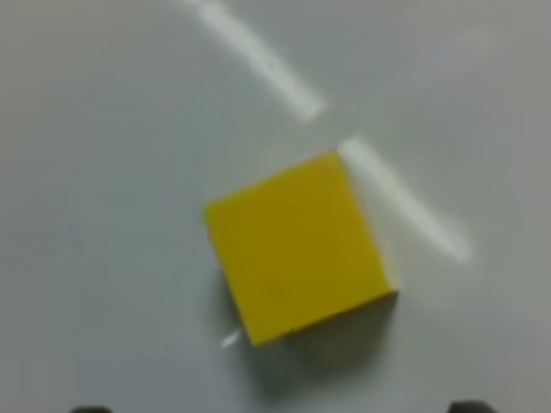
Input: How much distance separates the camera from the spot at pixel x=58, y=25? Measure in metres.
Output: It's 0.292 m away.
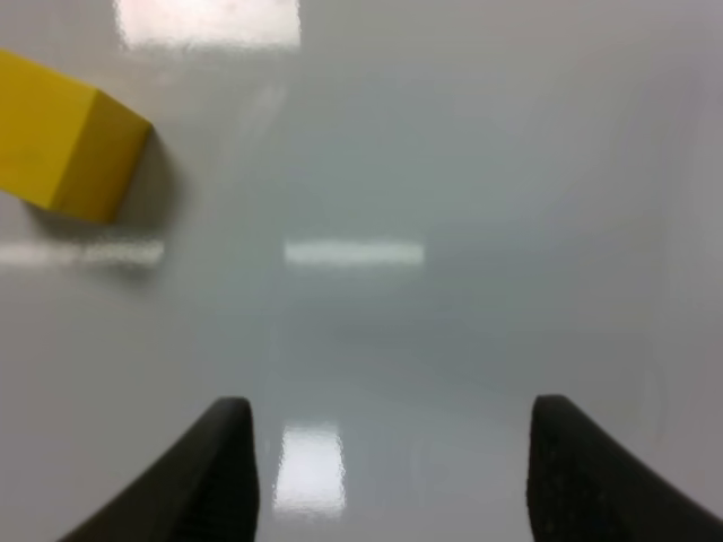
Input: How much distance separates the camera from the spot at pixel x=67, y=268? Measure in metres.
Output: It's 0.247 m away.
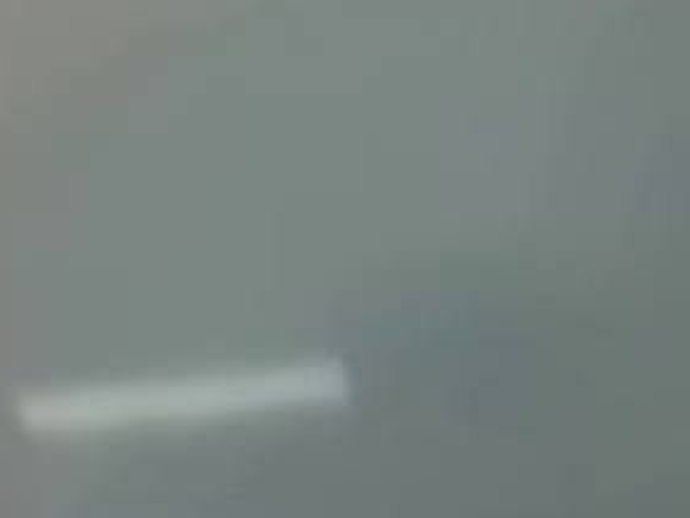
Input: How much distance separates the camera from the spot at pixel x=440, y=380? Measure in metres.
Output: It's 0.295 m away.
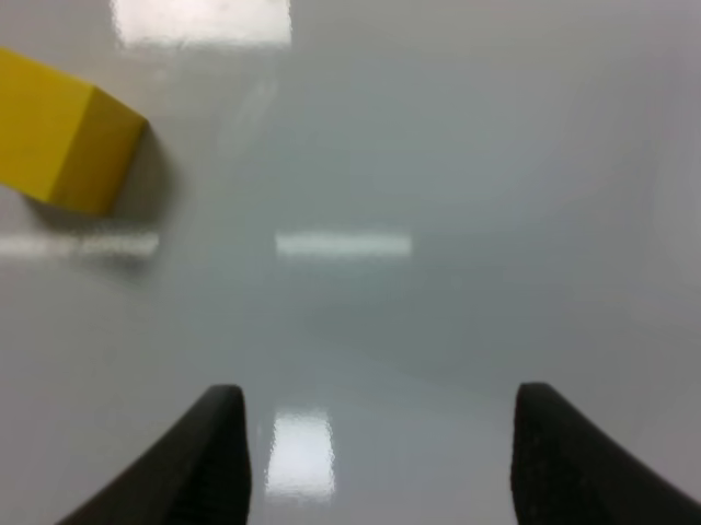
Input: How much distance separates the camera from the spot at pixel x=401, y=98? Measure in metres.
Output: It's 0.257 m away.
